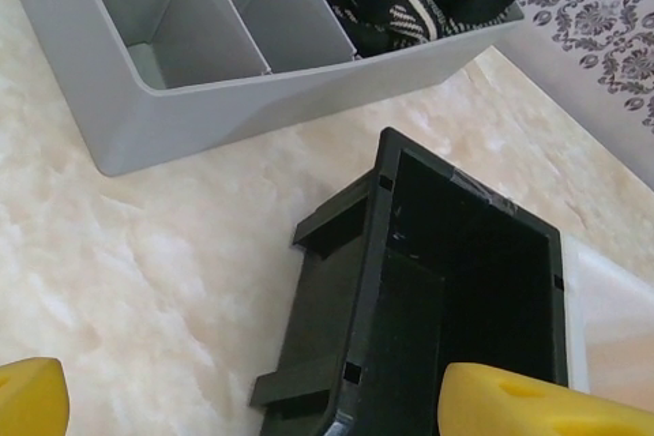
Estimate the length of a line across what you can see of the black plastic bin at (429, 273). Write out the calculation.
Actual span ~ 13.3 cm
Opposite edges: (289, 322), (563, 322)
Span in pixels = 563 - 289 = 274 px
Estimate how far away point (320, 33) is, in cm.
28.5
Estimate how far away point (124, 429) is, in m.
0.226
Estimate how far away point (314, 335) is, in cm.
24.4
